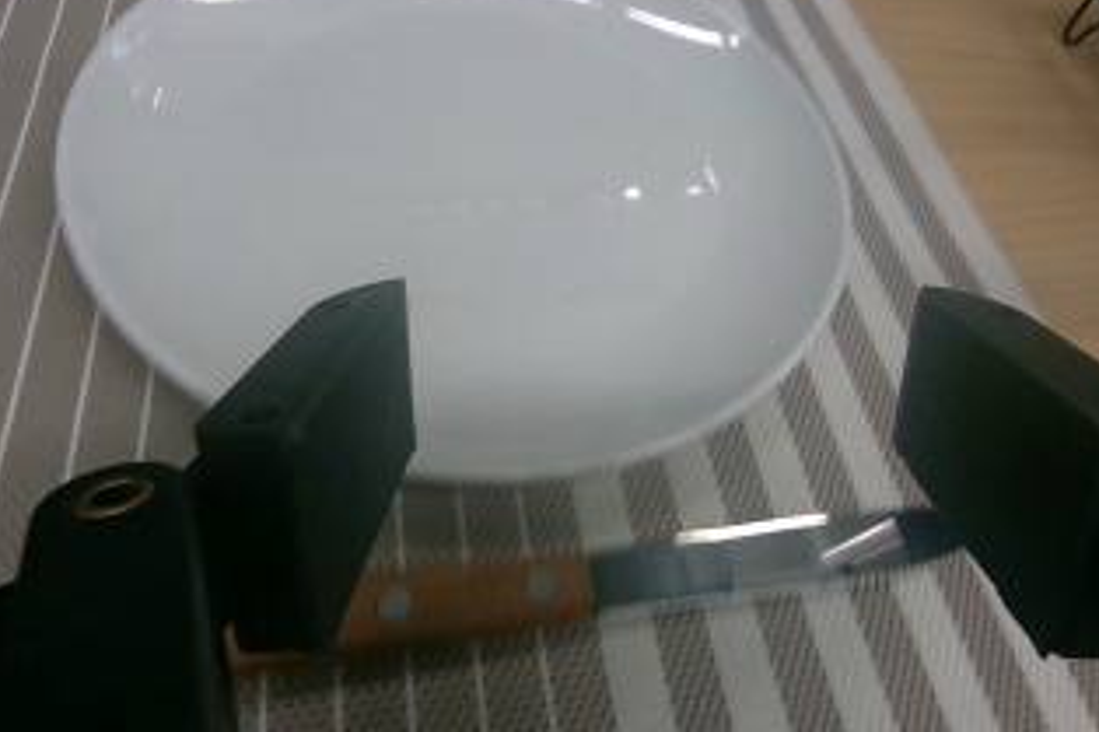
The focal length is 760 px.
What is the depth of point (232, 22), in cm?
22.1
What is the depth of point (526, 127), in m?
0.229
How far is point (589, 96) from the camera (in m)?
0.242
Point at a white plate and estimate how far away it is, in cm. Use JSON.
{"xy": [435, 99], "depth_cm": 22.8}
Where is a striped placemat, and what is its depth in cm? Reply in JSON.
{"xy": [1, 394], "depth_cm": 15.7}
